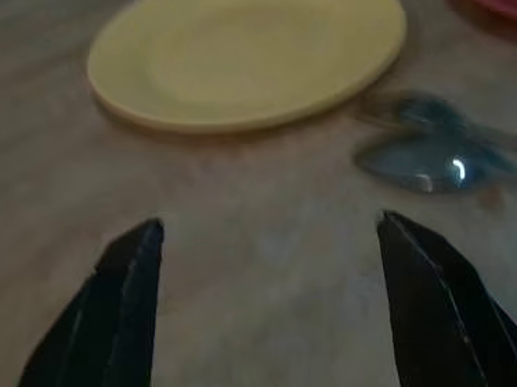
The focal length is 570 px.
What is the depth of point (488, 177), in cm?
23.5
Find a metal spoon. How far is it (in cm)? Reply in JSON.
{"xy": [420, 162], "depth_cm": 24.8}
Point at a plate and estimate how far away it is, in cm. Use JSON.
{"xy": [257, 44], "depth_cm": 36.3}
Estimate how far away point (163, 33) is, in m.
0.385
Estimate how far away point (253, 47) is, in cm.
36.1
